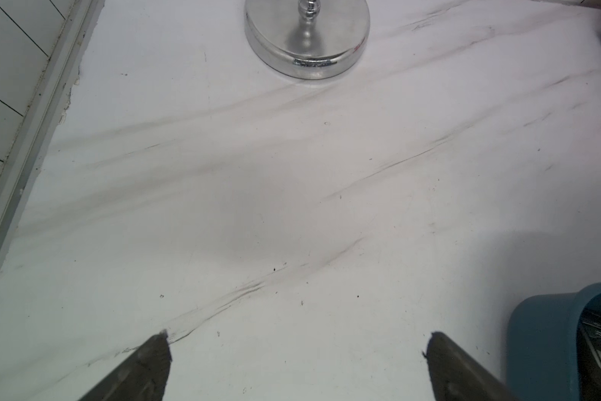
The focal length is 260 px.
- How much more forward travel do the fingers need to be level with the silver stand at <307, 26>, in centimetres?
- Approximately 26.8 cm.
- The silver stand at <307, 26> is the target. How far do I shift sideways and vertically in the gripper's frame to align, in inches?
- Right 0.8 in, then up 4.7 in.
